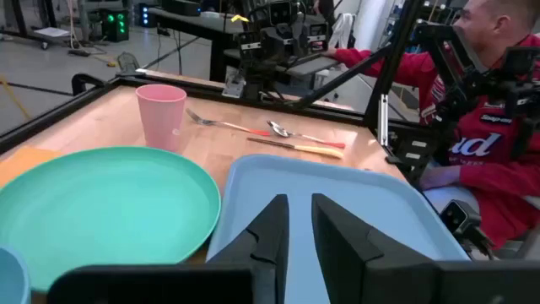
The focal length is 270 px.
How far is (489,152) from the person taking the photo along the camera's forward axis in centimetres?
73.9

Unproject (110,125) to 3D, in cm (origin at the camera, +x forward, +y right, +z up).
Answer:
(55.8, -33.1, 6.1)

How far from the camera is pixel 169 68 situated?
128.67 inches

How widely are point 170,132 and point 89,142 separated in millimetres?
163

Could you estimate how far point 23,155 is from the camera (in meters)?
0.412

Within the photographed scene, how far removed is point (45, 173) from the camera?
34.7 cm

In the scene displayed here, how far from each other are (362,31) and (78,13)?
4.155 m

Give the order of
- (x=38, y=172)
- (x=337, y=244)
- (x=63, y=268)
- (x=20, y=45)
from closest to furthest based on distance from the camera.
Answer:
1. (x=337, y=244)
2. (x=63, y=268)
3. (x=38, y=172)
4. (x=20, y=45)

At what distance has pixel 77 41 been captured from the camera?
399.6 centimetres

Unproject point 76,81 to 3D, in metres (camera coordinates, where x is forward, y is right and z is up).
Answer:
(0.666, -0.482, 0.181)

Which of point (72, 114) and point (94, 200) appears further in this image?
point (72, 114)

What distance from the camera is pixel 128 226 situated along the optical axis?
347 millimetres

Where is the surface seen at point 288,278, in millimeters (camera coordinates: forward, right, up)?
(320, 20, -145)

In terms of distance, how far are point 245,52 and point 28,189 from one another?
0.418 m

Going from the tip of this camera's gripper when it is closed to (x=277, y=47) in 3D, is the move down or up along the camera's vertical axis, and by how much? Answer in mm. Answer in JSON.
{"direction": "up", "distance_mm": 217}

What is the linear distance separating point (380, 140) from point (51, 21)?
17.144 feet

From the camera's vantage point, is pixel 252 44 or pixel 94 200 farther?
pixel 252 44

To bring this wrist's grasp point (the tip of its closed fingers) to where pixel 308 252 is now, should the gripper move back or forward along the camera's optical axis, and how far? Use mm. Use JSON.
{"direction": "forward", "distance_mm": 250}

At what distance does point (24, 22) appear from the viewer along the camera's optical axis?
3.727 metres

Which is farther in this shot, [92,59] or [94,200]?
[92,59]

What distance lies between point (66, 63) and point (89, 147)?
3714 mm

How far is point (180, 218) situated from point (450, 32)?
750mm

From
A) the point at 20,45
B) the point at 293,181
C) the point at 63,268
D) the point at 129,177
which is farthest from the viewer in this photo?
the point at 20,45

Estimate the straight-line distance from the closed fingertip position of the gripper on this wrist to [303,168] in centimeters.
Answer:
41.2

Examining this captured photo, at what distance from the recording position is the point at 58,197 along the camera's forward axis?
34.5cm

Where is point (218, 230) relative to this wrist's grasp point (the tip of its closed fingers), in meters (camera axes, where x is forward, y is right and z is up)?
(0.230, -0.076, -0.074)

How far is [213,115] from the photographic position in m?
0.685
